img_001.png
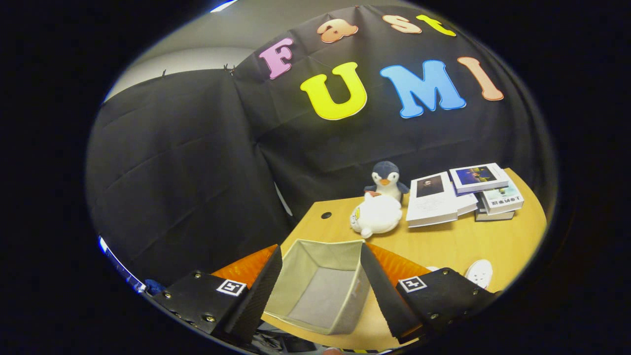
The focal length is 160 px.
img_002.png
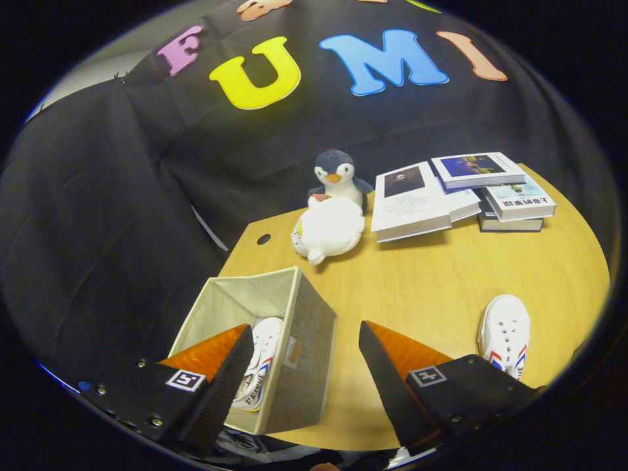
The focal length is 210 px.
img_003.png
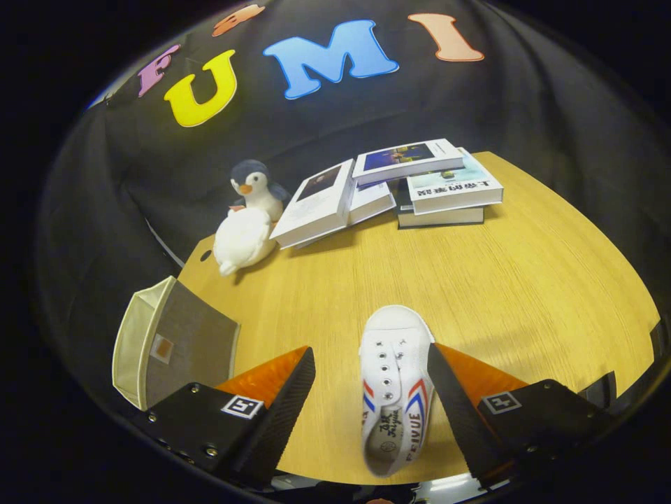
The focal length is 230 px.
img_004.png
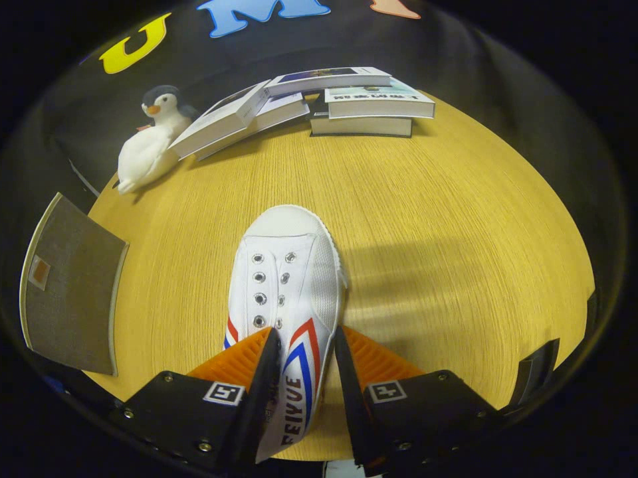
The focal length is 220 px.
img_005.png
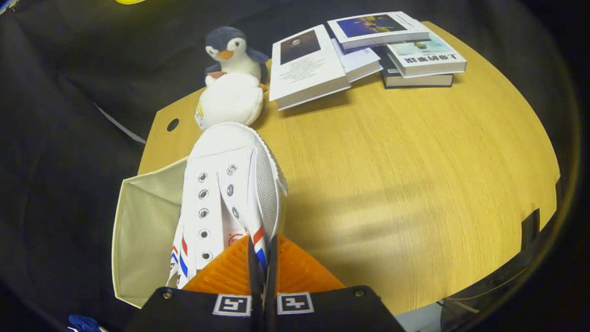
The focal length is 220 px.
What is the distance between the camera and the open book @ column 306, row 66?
Approx. 42.4 centimeters.
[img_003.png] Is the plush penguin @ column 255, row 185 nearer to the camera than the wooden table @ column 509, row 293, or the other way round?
The wooden table.
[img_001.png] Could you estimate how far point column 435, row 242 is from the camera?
Approx. 36.7 centimeters.
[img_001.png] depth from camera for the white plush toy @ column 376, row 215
Approx. 49.2 centimeters.
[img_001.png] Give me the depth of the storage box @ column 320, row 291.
Approx. 37.8 centimeters.
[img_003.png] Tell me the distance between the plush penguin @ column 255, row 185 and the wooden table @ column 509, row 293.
Approx. 58.3 centimeters.
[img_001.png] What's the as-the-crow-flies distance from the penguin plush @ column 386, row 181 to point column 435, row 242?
Approx. 30.3 centimeters.
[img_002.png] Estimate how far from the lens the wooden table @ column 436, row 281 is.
Approx. 34.5 centimeters.
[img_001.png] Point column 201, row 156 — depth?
Approx. 67.4 centimeters.
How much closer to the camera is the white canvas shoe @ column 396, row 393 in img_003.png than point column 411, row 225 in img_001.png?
26.6 centimeters.
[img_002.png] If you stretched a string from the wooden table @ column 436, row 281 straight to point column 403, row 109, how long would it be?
Approx. 59.9 centimeters.
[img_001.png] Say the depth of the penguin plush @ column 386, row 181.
Approx. 55.6 centimeters.
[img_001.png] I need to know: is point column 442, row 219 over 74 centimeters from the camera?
No.
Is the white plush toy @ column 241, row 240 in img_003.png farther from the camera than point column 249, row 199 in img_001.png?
No.
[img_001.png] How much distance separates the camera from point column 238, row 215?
Approx. 84.0 centimeters.
